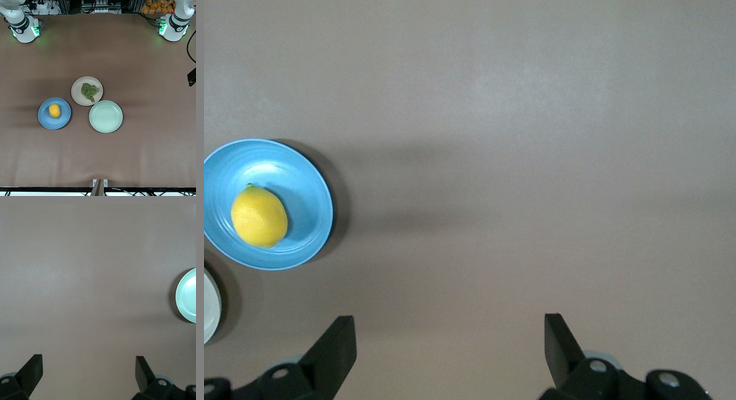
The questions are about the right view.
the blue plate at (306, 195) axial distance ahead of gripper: 32.4 cm
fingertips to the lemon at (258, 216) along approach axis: 27.3 cm
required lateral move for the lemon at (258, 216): Left
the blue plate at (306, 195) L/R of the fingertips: Left
